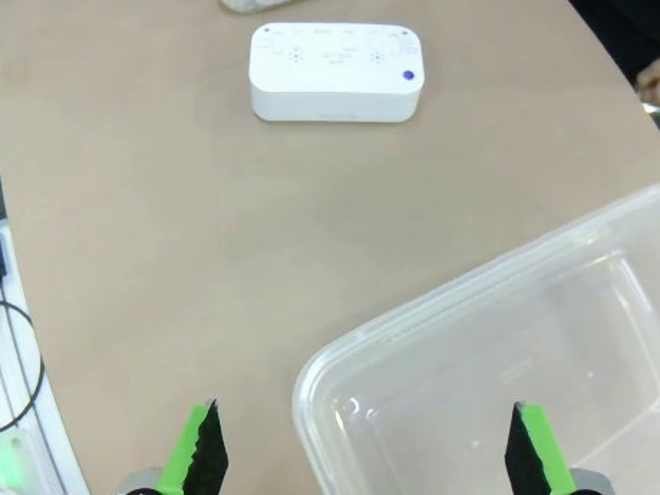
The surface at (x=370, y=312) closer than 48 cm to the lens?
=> yes
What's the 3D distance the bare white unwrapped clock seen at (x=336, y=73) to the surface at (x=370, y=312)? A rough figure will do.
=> approximately 18 cm
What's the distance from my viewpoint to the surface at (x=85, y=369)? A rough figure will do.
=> approximately 36 cm
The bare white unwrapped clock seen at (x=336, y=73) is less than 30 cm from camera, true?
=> no
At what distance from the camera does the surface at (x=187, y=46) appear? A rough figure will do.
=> approximately 44 cm
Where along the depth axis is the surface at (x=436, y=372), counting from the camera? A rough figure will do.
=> approximately 37 cm
